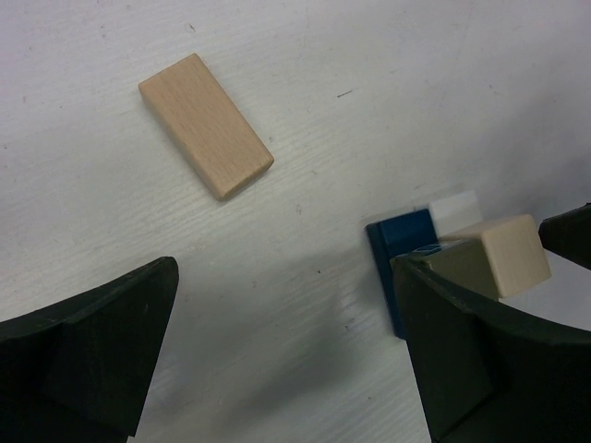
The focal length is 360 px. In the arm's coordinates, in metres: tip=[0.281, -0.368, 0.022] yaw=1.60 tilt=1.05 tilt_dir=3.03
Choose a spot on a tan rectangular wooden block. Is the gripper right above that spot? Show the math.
Tan rectangular wooden block: pixel (186, 97)
Where the gripper would land: (270, 285)
Offset right in the picture ≈ -0.043 m
Offset up in the picture ≈ 0.078 m
Picture right, in the arm's axes = (cos(yaw), sin(yaw)) = (cos(1.60), sin(1.60)) = (-0.029, 1.000)
Picture up, in the arm's axes = (-sin(yaw), cos(yaw)) = (-1.000, -0.029)
Move = offset right · picture right + offset up · picture up = -0.043 · (-0.029, 1.000) + 0.078 · (-1.000, -0.029) = (-0.077, -0.045) m
New position = tip + move = (0.281, -0.368) + (-0.077, -0.045) = (0.204, -0.413) m
Length of the move = √((-0.077)² + (-0.045)²) = 0.089 m
Lined up (within 0.02 m)? 0.089 ≥ 0.02, so no
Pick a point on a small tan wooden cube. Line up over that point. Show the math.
Small tan wooden cube: pixel (512, 244)
Where the gripper would land: (270, 285)
Offset right in the picture ≈ 0.103 m
Offset up in the picture ≈ 0.017 m
Picture right, in the arm's axes = (cos(yaw), sin(yaw)) = (cos(1.60), sin(1.60)) = (-0.029, 1.000)
Picture up, in the arm's axes = (-sin(yaw), cos(yaw)) = (-1.000, -0.029)
Move = offset right · picture right + offset up · picture up = 0.103 · (-0.029, 1.000) + 0.017 · (-1.000, -0.029) = (-0.020, 0.103) m
New position = tip + move = (0.281, -0.368) + (-0.020, 0.103) = (0.261, -0.265) m
Length of the move = √((-0.020)² + 0.103²) = 0.105 m
Lined up to begin with (within 0.02 m)? 0.105 ≥ 0.02, so no
